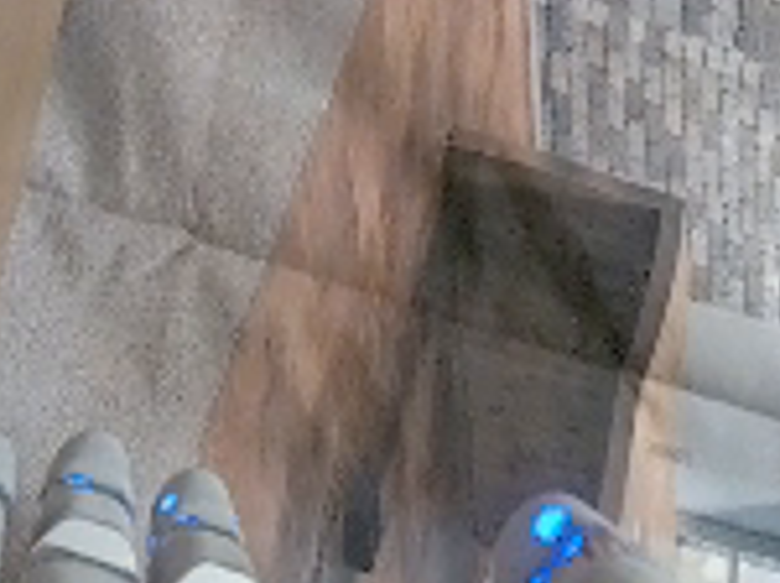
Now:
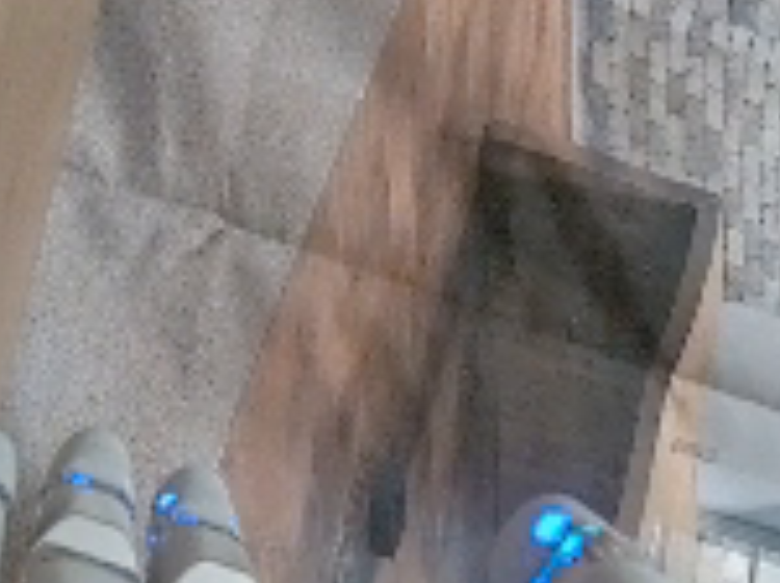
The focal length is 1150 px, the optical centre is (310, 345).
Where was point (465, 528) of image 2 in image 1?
[445, 538]
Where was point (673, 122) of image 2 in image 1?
[633, 127]
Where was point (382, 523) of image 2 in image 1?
[358, 536]
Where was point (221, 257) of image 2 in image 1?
[188, 272]
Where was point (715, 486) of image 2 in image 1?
[690, 488]
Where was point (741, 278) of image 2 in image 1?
[707, 279]
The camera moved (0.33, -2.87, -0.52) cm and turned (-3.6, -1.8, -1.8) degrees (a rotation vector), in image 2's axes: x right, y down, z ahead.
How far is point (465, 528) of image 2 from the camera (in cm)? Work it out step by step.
Match in image 1: (445, 538)
Lens distortion: small, but non-square pixels can throw off triangulation
Depth by eye: about 55.3 cm
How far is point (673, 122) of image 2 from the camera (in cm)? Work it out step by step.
Match in image 1: (633, 127)
Lens distortion: small, but non-square pixels can throw off triangulation
Depth by eye: about 57.0 cm
